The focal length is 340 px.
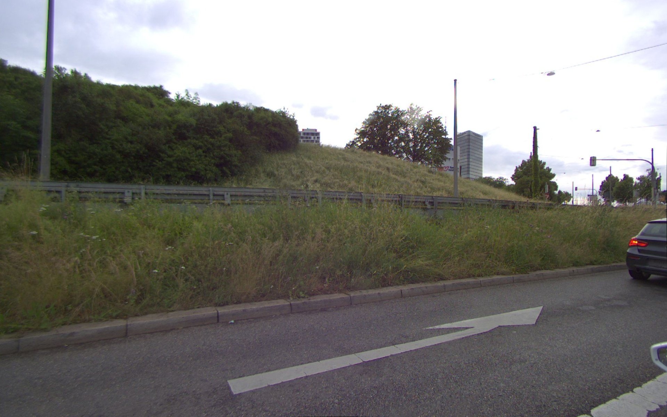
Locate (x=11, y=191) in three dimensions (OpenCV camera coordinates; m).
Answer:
(-5.95, -0.33, 6.28)

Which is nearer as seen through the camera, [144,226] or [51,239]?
[51,239]

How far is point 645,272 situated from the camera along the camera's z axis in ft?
26.8

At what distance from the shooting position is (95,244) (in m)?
5.28

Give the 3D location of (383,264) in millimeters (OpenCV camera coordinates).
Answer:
(859, 939, 6273)

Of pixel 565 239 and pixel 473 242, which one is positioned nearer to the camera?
pixel 473 242

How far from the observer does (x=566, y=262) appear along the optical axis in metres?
8.24

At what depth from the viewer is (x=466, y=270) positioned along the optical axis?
23.1 feet

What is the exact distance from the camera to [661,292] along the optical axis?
6.60 m

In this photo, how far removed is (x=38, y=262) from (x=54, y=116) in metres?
18.9

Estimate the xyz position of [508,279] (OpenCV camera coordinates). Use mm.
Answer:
(3607, 1373, 7138)

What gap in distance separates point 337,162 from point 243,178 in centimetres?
1076

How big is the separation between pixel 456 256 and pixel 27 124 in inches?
860

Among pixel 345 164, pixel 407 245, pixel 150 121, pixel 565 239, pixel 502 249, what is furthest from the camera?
pixel 345 164

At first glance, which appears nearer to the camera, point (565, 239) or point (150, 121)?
point (565, 239)

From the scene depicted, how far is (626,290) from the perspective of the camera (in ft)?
21.3

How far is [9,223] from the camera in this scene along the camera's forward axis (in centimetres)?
503

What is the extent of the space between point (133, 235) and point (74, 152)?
17258mm

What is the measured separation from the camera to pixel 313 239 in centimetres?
634

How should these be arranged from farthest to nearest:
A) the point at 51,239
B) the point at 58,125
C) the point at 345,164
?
the point at 345,164 → the point at 58,125 → the point at 51,239

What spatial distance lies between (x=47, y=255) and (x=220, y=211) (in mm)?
2640

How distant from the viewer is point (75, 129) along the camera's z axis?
19088 millimetres

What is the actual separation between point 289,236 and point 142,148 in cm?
1802
